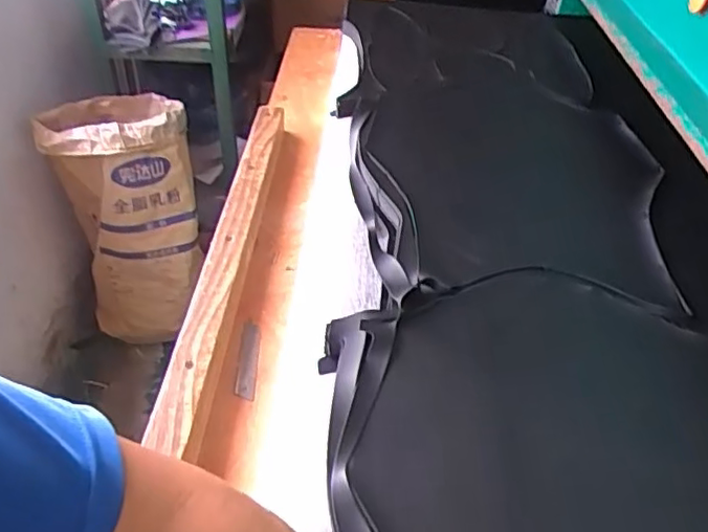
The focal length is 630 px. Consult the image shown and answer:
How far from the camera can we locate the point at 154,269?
1738 mm

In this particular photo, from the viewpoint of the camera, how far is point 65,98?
1653mm

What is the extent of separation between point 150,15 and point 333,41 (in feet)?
1.999

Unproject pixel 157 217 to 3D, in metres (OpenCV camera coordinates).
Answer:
(-0.517, -0.128, 1.670)

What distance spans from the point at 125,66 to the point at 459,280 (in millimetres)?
1411

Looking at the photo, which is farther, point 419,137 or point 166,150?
point 166,150

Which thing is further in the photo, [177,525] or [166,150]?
[166,150]

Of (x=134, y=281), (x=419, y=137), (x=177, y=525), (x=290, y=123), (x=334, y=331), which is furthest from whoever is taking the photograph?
(x=134, y=281)

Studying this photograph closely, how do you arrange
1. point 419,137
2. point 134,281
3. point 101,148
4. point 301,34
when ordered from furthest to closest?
point 134,281, point 101,148, point 301,34, point 419,137

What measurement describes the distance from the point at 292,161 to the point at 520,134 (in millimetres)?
342

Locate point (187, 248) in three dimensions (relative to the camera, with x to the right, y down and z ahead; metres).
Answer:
(-0.469, -0.049, 1.792)

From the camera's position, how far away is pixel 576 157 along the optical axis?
2.927 ft

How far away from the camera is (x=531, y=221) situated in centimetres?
82.3

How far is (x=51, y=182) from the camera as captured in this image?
1.729 metres

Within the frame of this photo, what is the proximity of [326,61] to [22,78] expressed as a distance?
851 mm

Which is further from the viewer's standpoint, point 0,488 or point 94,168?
point 94,168

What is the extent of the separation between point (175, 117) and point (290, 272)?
103.9 cm

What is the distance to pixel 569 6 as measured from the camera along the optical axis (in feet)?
4.406

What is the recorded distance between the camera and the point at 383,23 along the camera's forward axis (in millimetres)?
1214

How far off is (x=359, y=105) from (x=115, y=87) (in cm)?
105.7

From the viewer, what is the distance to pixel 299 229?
0.808m

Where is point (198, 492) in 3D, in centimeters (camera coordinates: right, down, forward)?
(-7.5, 10.9, 30.6)

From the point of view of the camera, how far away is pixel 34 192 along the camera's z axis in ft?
5.744
